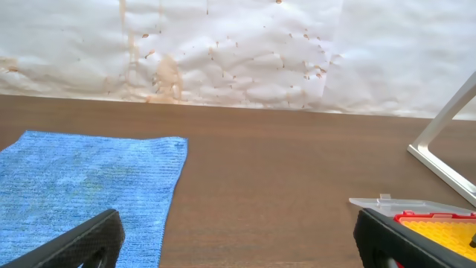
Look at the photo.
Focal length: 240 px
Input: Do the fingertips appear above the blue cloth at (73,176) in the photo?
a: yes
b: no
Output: b
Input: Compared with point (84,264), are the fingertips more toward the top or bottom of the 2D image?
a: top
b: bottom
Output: a
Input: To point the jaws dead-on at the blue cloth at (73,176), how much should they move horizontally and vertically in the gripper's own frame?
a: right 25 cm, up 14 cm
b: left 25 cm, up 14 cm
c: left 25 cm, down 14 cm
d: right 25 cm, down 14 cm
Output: c
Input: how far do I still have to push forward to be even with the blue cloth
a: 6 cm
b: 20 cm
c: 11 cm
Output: b
